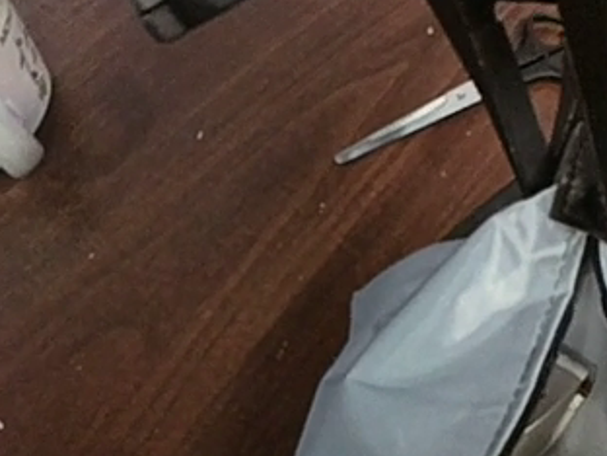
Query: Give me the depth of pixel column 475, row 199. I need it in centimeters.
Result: Around 28.6 centimeters.
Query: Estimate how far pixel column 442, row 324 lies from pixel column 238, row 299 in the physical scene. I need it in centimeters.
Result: Around 13.0 centimeters.
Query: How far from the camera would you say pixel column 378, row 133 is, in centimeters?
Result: Around 30.3 centimeters.
